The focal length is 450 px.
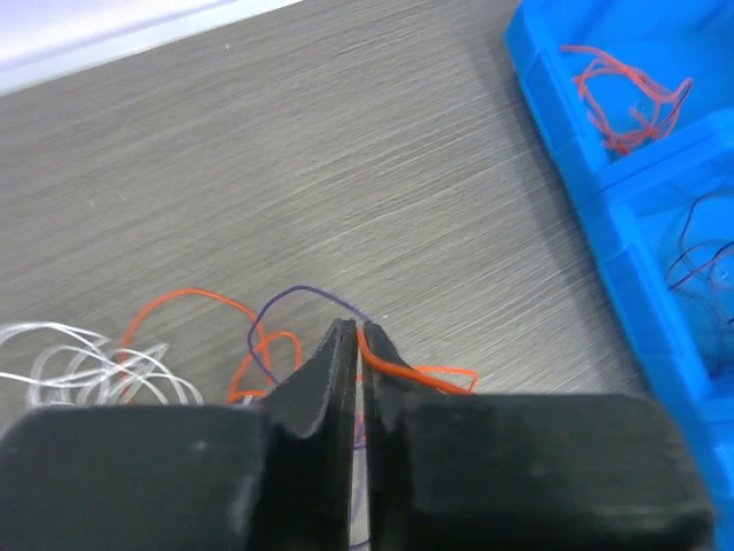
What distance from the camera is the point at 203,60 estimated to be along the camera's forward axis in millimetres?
347

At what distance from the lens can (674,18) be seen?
37.8cm

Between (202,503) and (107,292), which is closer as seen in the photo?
(202,503)

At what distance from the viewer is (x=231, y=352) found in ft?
0.960

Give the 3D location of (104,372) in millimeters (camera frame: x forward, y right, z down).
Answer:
(281, -165, 59)

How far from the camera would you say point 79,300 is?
11.44 inches

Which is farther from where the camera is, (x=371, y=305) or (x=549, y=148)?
(x=549, y=148)

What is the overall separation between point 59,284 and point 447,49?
1.124ft

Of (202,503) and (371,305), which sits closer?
(202,503)

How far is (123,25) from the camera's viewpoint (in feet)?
1.159

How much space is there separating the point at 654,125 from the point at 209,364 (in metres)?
0.398

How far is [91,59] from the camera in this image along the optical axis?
1.111 feet

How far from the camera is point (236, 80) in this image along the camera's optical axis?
345mm

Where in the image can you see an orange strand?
(418,369)

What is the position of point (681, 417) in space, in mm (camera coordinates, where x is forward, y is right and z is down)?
(279, 197, 87)

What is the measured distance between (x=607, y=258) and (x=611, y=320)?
0.172ft

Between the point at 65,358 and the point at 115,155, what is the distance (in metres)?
0.144

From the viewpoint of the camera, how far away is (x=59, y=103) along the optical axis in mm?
324
